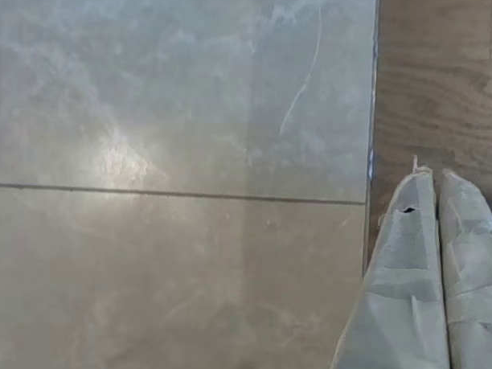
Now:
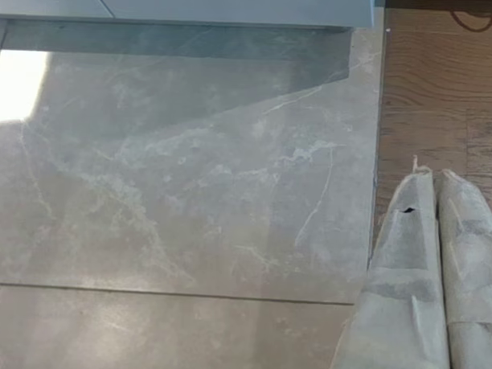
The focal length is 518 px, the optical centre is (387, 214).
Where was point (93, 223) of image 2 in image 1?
[38, 109]
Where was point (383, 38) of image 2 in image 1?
out of view
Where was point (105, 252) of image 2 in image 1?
[58, 144]
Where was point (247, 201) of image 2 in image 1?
[219, 78]
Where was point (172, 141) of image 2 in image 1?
out of view
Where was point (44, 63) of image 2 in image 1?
out of view
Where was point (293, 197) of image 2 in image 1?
[274, 72]
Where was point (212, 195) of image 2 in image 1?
[176, 71]
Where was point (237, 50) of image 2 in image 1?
out of view
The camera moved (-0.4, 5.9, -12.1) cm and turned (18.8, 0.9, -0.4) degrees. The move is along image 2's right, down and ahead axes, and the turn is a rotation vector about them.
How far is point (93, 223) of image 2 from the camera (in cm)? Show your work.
Same point in image 1: (38, 109)
Lens distortion: too large to triangulate
Depth ≈ 72.2 cm
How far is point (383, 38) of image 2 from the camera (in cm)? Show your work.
Same point in image 1: out of view, so can't triangulate
Depth ≈ 80.6 cm
